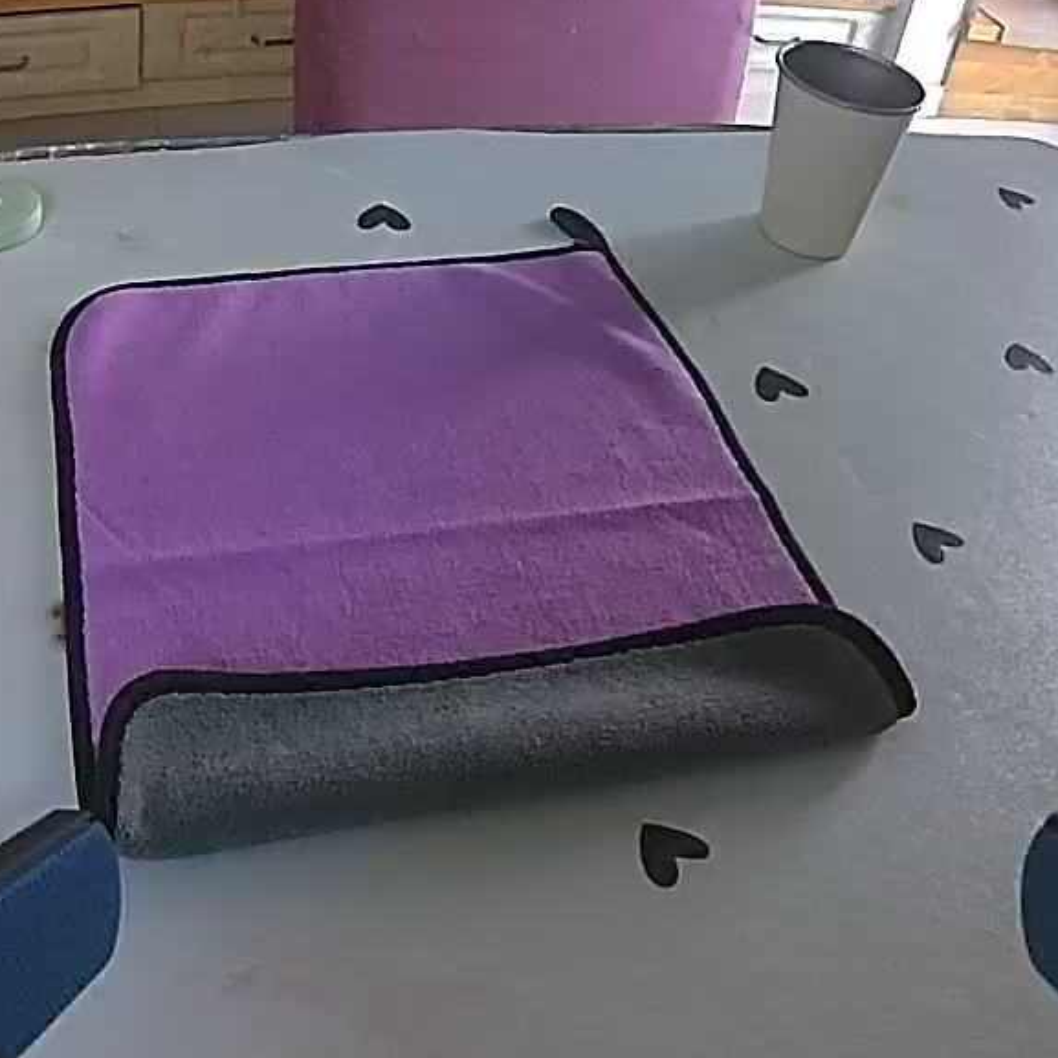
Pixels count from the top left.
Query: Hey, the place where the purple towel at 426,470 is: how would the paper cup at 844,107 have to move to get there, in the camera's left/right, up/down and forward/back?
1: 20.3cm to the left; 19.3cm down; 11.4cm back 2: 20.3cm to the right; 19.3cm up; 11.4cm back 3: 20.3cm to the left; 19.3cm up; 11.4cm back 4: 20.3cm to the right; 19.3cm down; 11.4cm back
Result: 1
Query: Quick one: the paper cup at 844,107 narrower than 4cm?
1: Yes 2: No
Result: 2
